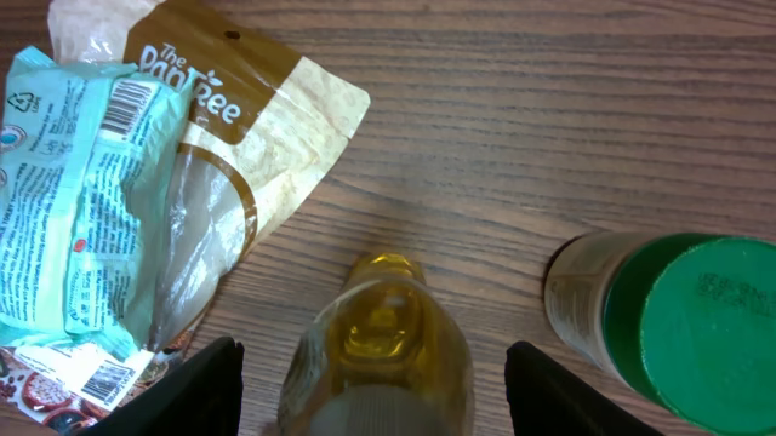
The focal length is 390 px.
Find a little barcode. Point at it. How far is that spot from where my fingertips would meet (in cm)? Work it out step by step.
Where the fingertips would meet: at (383, 360), depth ≈ 9.5 cm
Little barcode: at (106, 383), depth ≈ 18.0 cm
Forward = object depth - fingertip depth = 18.0 - 9.5 = 8.5 cm
Right of the fingertips ≈ -12.9 cm
Down from the fingertips ≈ 4.3 cm
Straight-line distance = √(forward² + right² + down²) = √(8.5² + (-12.9)² + 4.3²) = 16.0 cm
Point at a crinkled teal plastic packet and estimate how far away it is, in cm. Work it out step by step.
Pixel: (95, 119)
Edges: (54, 344), (103, 64)
Size in the image = √((103 - 54)² + (344 - 64)²) = 284 px
Real size ≈ 12.0 cm
Distance = focal length · real size / size in the image = 390 · 12.0 / 284 = 16.5 cm
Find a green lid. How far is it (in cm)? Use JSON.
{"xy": [691, 300], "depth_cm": 12.7}
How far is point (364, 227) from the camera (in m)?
0.212
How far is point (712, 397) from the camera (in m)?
0.126
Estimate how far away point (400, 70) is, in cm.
21.6
